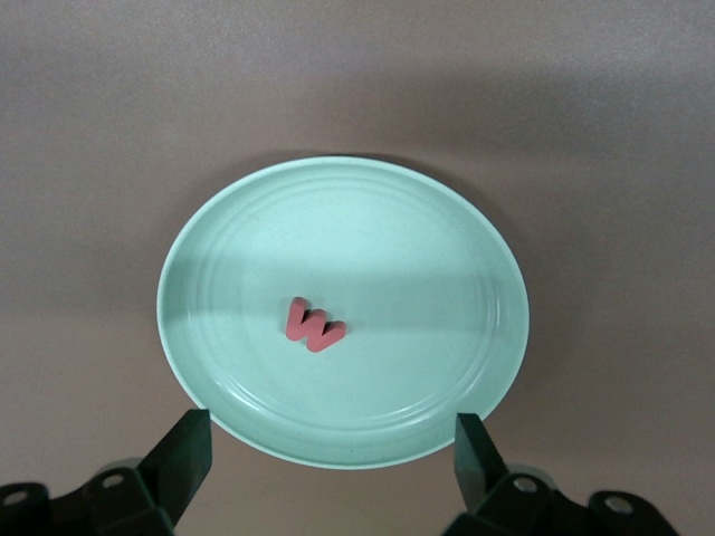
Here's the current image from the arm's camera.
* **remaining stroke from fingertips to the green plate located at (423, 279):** 3.2 in
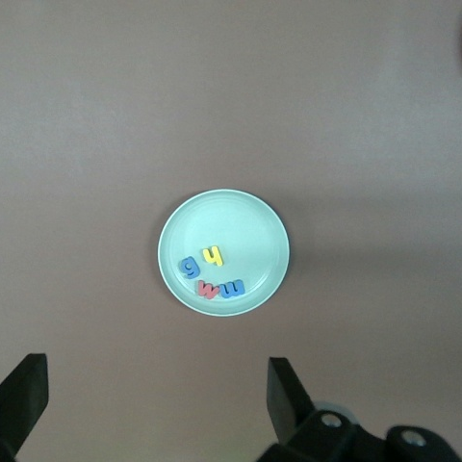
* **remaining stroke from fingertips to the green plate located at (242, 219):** 16.6 in
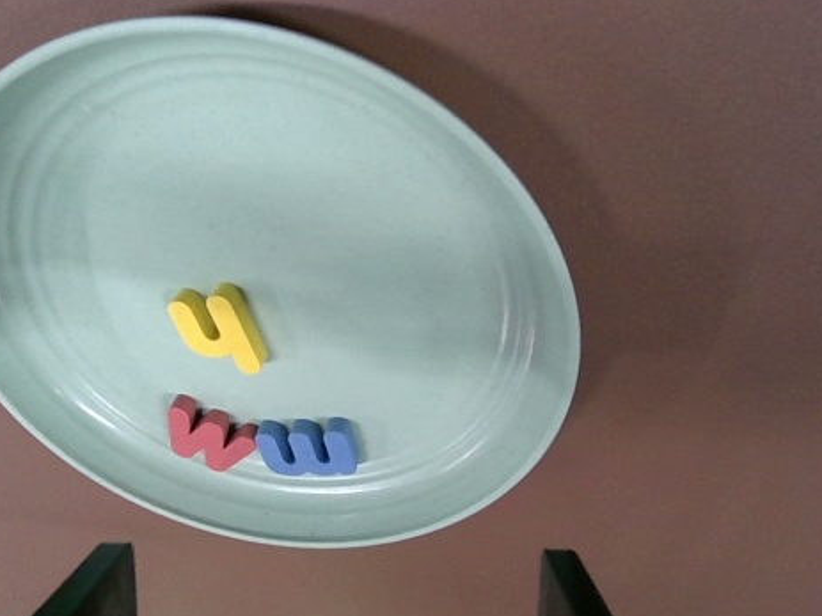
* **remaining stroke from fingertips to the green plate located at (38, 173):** 1.9 in
